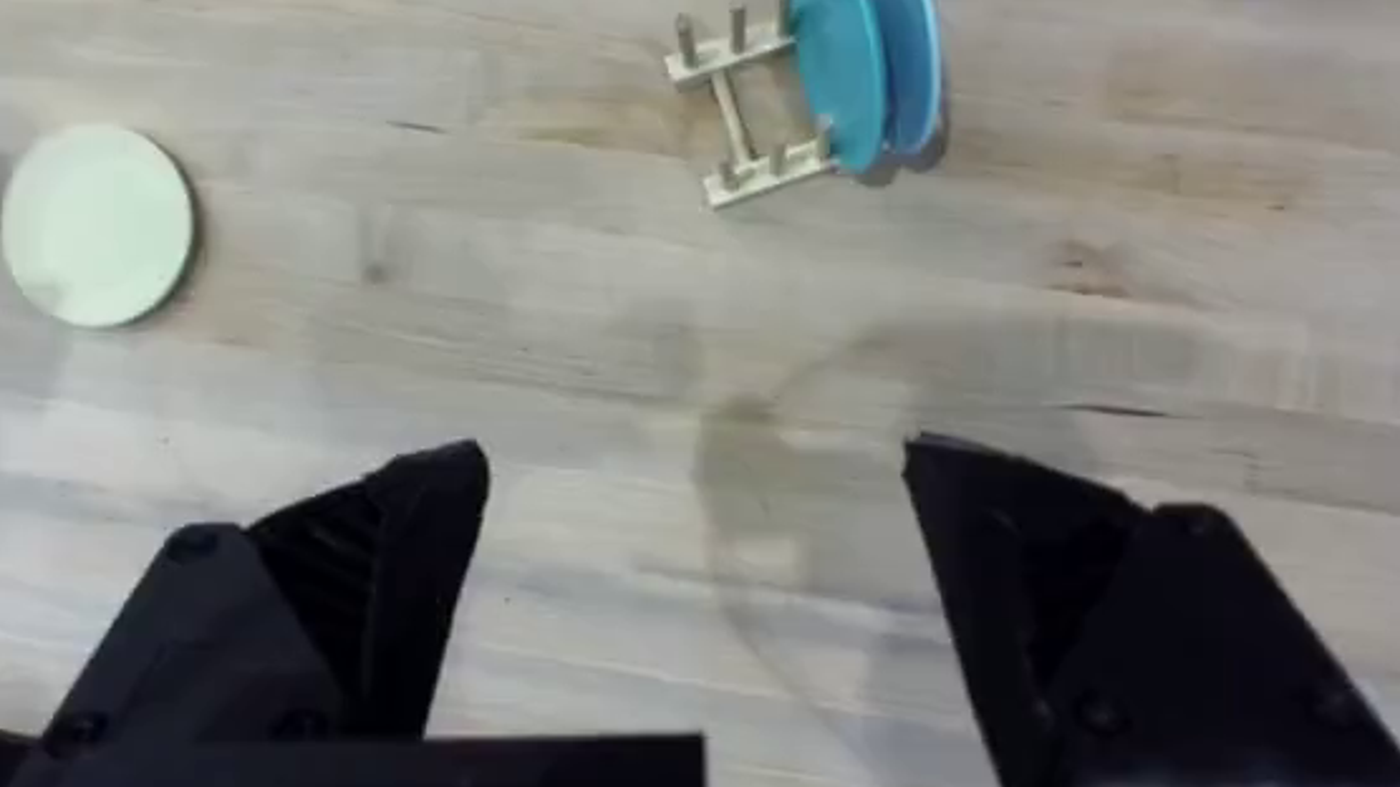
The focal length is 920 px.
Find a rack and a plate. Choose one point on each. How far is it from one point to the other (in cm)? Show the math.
Rack: pixel (740, 124), depth ≈ 48.7 cm
Plate: pixel (97, 225), depth ≈ 52.7 cm
Offset in the image plane ≈ 36.9 cm
Depth offset = 52.7 − 48.7 = 4.0 cm
Total distance = √(offset in the image plane² + depth offset²) = √(36.9² + 4.0²) = 37.1 cm
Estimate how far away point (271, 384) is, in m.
0.52
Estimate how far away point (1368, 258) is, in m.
0.47
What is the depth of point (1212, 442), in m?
0.47
